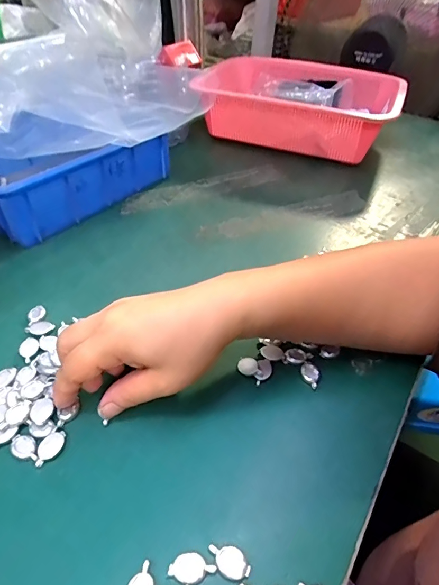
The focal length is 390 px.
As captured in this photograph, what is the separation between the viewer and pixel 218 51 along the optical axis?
5.714 ft

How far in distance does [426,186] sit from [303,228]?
213mm

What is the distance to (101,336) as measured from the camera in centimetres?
23.1

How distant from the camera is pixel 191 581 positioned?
0.651 feet

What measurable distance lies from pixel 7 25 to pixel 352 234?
6.836 ft

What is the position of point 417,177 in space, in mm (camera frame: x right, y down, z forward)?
(273, -158, 534)

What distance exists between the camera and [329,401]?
28.1 cm

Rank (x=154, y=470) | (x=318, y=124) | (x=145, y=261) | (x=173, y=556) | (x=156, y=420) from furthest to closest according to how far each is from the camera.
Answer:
(x=318, y=124), (x=145, y=261), (x=156, y=420), (x=154, y=470), (x=173, y=556)

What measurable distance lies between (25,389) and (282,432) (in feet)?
0.60

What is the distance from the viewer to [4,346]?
30.8cm

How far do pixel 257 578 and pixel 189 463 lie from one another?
0.07 meters

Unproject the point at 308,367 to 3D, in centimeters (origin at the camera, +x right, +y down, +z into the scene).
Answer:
(6.8, 5.8, 29.8)

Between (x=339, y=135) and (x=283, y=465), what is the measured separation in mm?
440

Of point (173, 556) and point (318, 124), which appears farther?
point (318, 124)

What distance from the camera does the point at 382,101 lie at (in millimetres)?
597

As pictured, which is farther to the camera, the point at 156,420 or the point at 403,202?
the point at 403,202

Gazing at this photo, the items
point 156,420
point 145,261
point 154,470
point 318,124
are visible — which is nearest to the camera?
point 154,470

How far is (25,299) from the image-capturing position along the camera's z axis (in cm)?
34.8

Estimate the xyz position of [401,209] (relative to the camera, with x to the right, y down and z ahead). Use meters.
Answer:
(0.228, -0.104, 0.484)

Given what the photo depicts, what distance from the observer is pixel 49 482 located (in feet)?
0.77

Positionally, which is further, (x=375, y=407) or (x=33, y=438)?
(x=375, y=407)

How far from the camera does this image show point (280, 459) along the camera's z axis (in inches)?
9.82

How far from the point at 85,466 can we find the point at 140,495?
0.04m
